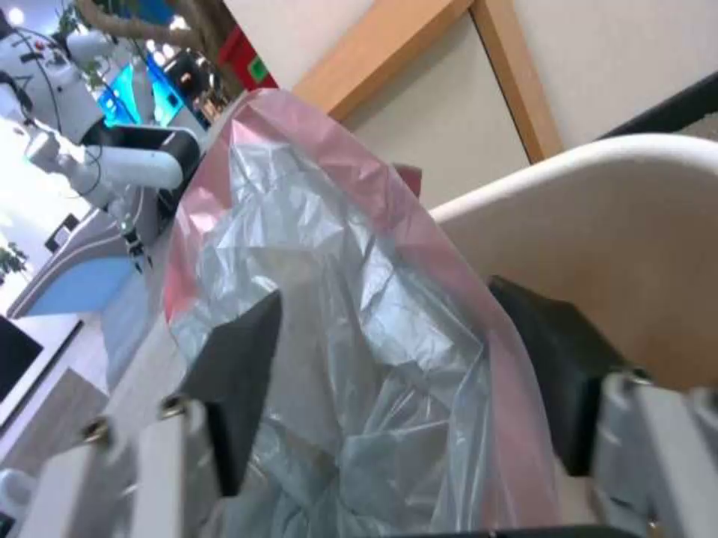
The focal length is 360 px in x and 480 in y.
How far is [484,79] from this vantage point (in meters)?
0.358

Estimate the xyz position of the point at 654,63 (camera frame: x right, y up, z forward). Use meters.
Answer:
(0.526, 0.275, 0.646)

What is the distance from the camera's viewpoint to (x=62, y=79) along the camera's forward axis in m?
1.589

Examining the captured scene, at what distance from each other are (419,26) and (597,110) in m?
0.548

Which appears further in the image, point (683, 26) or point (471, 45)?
point (683, 26)

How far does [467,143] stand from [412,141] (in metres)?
0.060

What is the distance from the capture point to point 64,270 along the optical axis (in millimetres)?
3981

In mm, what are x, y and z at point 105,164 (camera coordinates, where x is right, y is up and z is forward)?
(-1171, 356, 1647)

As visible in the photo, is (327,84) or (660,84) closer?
(327,84)

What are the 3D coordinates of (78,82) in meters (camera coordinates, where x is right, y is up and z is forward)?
(-1.291, 0.635, 1.635)

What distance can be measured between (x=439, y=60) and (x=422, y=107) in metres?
0.041

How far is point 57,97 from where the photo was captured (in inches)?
62.14

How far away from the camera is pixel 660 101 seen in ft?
2.230

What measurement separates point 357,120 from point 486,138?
14.1 cm

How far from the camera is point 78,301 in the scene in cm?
411.3

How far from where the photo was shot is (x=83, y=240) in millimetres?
4019

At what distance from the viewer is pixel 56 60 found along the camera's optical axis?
1.592m

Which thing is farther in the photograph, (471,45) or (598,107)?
(598,107)

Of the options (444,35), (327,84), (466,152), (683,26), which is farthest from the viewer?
(683,26)

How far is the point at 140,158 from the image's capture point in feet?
5.731

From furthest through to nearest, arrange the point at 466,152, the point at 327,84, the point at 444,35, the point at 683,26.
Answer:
the point at 683,26 → the point at 327,84 → the point at 466,152 → the point at 444,35

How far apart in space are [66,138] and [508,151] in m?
1.954

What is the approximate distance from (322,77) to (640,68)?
57.6 centimetres
